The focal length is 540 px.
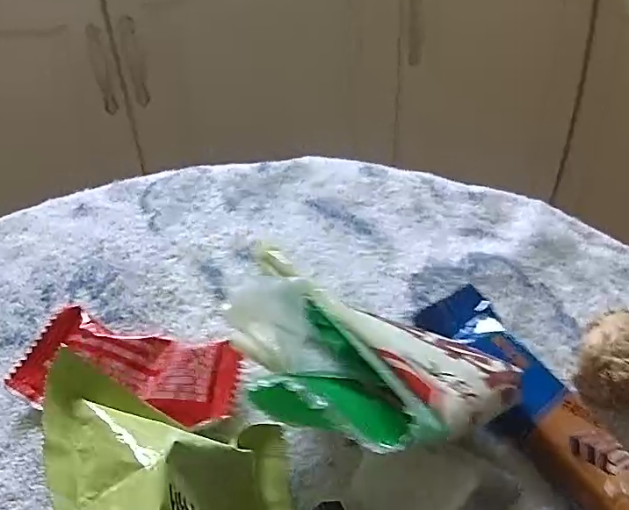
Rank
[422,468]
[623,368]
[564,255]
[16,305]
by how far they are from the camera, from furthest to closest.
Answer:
1. [564,255]
2. [16,305]
3. [623,368]
4. [422,468]

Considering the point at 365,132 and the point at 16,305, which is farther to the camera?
the point at 365,132

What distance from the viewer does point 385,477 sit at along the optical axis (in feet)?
0.405

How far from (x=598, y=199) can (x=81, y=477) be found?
1158mm

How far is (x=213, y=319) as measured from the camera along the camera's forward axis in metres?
0.180

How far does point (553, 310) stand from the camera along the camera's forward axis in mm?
189

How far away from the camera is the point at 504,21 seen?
0.838 m

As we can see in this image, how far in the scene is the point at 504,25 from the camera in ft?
2.769

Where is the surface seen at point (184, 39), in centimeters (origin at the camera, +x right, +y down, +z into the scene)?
(-16.2, -30.5, 69.5)

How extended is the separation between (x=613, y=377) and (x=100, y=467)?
0.144 meters

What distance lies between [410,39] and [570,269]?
699mm

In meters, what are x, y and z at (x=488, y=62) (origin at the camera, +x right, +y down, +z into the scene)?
(0.313, -0.345, 0.880)

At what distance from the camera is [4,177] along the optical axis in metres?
0.714

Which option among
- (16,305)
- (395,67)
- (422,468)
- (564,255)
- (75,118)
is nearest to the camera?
(422,468)

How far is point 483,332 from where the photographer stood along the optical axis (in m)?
0.163

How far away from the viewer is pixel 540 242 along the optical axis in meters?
0.217

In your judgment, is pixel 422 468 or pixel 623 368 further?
pixel 623 368

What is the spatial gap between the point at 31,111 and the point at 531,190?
0.975 m

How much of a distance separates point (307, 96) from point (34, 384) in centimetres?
72.9

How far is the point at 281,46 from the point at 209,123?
0.160m

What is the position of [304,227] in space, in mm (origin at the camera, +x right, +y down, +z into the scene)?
(-4, -11, 219)

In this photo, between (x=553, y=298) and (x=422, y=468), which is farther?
(x=553, y=298)

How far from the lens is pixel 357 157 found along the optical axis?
36.29 inches
